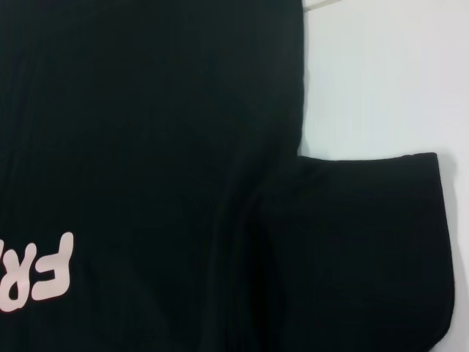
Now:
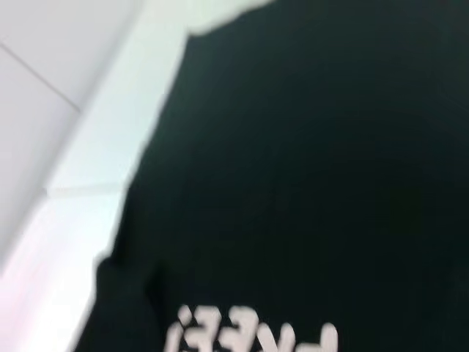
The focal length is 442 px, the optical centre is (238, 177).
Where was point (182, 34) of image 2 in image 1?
out of view
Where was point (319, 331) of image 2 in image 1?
[59, 241]
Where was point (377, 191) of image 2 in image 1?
[111, 101]
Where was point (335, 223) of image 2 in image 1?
[76, 139]
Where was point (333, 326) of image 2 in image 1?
[71, 233]
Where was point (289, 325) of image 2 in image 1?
[33, 244]
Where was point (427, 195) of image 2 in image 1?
[150, 97]
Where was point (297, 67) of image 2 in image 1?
out of view
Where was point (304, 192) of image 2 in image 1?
[49, 115]
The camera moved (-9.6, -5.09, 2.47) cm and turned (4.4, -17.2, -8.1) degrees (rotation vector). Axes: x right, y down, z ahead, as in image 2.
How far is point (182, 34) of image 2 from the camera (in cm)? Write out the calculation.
Match in image 1: out of view, so can't triangulate
Estimated depth ≈ 77.3 cm
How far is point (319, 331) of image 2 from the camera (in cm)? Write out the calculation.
Match in image 1: (59, 241)
Lens distortion: small
Without the rotation = (59, 241) rotated by (-4.4, 17.2, 8.1) degrees = (190, 255)
Parallax in x = 190 - 319 = -129 px
Pixels from centre = 190 - 238 = -48 px
Depth = (focal length × move right - pixels from centre × move ahead) / parallax = (442 × (-9.6) - (-48) × 2.47) / (-129) = (-4243.2 - (-118.56)) / (-129) = -4124.64 / (-129) = 32.0 cm
